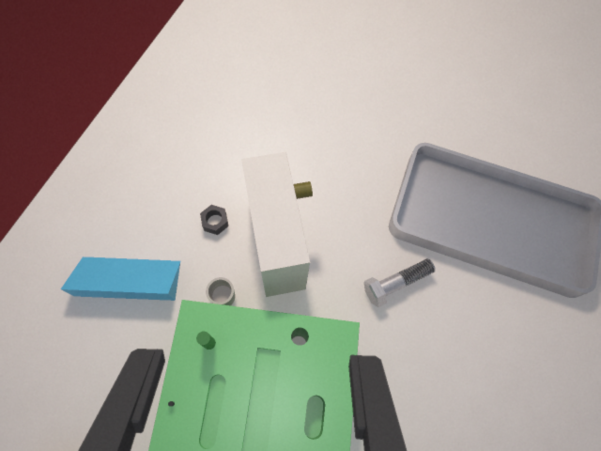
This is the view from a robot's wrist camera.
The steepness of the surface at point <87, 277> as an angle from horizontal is 35°.
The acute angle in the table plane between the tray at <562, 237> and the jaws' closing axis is 18°.
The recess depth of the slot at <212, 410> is 0.7 cm.
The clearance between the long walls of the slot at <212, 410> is 1.6 cm.
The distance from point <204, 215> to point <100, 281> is 14.5 cm.
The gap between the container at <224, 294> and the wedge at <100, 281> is 4.2 cm.
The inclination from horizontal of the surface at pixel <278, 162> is 0°.
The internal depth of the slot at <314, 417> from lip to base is 2.7 cm.
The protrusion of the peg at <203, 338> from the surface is 3.9 cm.
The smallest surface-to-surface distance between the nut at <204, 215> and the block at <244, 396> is 10.0 cm.
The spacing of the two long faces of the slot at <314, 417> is 1.8 cm.
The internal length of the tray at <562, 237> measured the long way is 24.6 cm.
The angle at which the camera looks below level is 68°.
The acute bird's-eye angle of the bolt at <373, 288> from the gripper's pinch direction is 27°.
